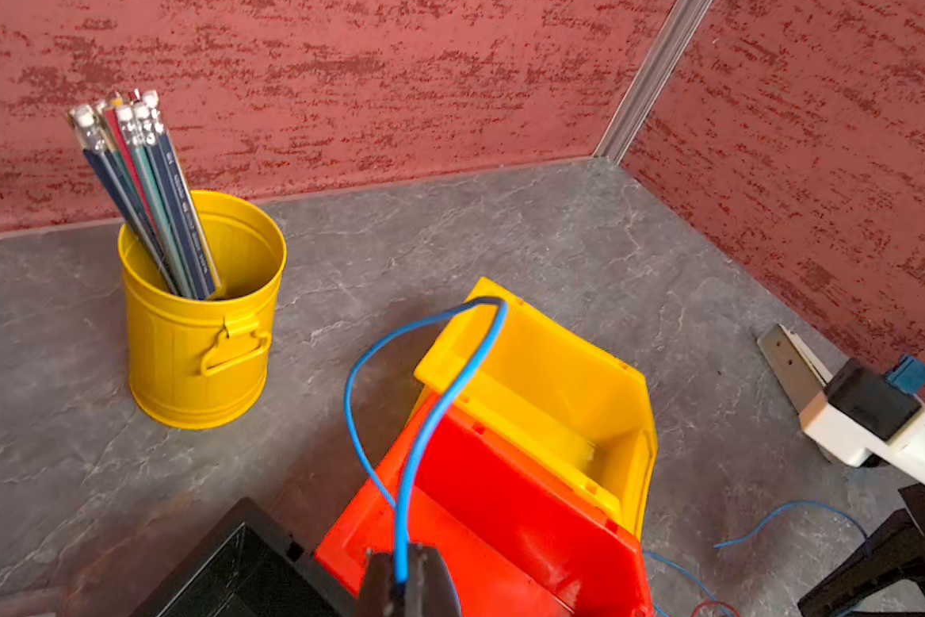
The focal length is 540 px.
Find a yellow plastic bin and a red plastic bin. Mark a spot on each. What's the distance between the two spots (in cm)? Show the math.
Yellow plastic bin: at (200, 346), depth ≈ 30.4 cm
Red plastic bin: at (544, 565), depth ≈ 33.6 cm
Gap across the image ≈ 24.3 cm
Depth gap = 33.6 − 30.4 = 3.2 cm
Total distance = √(gap across the image² + depth gap²) = √(24.3² + 3.2²) = 24.5 cm
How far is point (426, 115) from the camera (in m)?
0.634
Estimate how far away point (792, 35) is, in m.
0.687
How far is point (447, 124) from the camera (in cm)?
66.5
